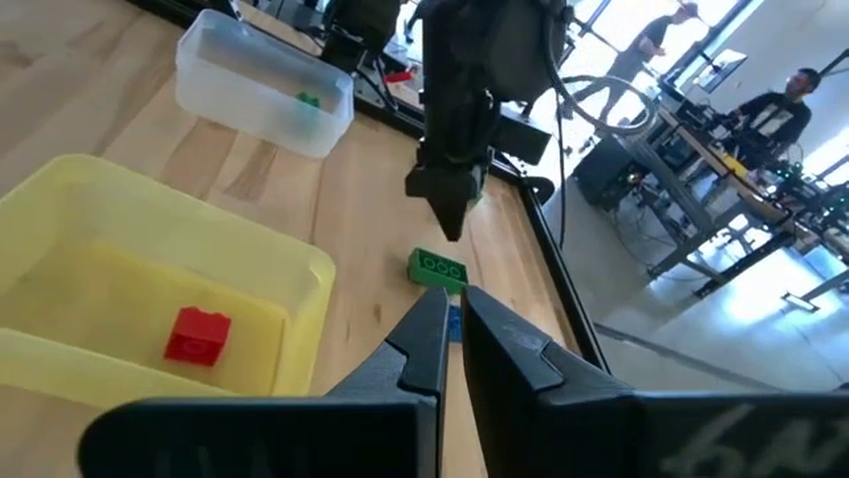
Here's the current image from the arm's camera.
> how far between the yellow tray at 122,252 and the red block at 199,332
0.099m
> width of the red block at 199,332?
0.031m
